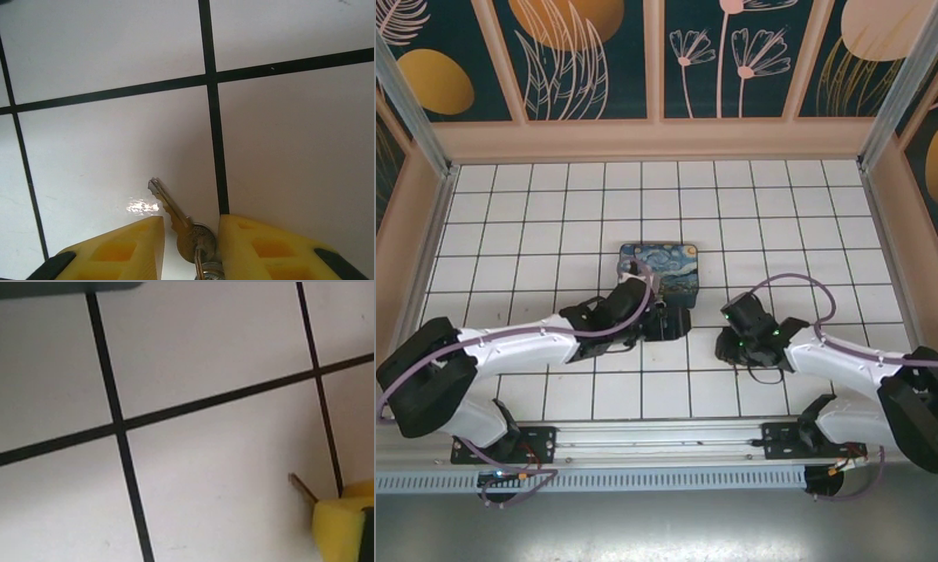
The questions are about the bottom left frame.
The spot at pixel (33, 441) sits 16.4 cm from the camera.
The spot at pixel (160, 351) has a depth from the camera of 19.1 cm.
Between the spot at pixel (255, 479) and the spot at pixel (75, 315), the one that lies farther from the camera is the spot at pixel (255, 479).
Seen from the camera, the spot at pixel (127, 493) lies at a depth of 18.2 cm.
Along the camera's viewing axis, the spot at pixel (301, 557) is 22.8 cm out.
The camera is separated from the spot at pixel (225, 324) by 20.9 cm.
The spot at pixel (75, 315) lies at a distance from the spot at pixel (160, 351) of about 3.4 cm.
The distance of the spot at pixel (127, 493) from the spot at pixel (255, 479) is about 5.7 cm.
